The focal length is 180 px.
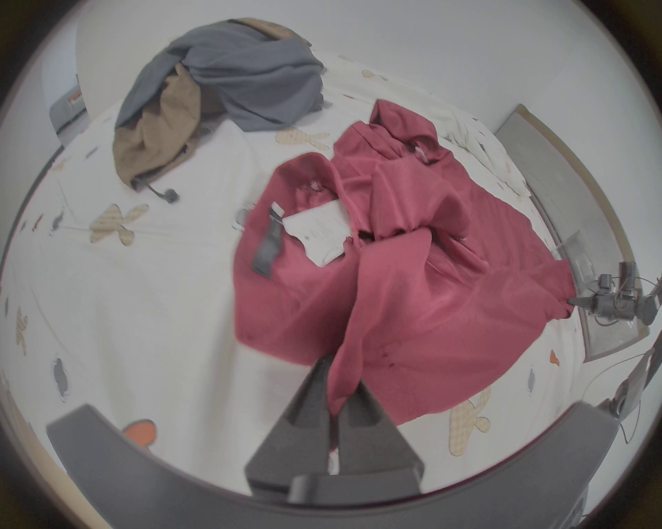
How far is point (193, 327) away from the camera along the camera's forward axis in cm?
9.8

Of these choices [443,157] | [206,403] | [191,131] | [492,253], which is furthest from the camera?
[443,157]

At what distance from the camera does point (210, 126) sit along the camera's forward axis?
0.641ft

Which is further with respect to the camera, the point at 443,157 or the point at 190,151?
the point at 443,157

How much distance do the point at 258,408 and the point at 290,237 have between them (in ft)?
0.407

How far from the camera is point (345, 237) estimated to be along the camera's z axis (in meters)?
0.142

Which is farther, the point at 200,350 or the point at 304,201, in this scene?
the point at 304,201

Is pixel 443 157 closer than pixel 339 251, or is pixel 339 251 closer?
pixel 339 251

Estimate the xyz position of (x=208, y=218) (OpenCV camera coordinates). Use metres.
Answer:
(-0.106, -0.041, 0.135)

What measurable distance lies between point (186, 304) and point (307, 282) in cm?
8.9

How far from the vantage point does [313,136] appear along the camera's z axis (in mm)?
232

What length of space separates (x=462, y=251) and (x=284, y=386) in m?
0.185

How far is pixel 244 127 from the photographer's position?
0.198 meters

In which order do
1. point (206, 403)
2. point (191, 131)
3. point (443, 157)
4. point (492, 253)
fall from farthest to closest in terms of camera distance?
1. point (443, 157)
2. point (492, 253)
3. point (191, 131)
4. point (206, 403)

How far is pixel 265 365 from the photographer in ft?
0.337

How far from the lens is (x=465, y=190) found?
25.6cm

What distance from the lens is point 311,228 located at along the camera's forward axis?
14.2 cm

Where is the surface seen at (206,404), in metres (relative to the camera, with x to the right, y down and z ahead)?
(-0.078, 0.087, 0.079)

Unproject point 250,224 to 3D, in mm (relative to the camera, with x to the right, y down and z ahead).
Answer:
(-55, -28, 114)

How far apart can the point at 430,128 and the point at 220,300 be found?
0.345 meters

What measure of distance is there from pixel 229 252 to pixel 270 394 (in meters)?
0.105

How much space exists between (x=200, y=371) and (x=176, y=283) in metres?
0.066

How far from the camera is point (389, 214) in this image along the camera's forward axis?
0.403ft
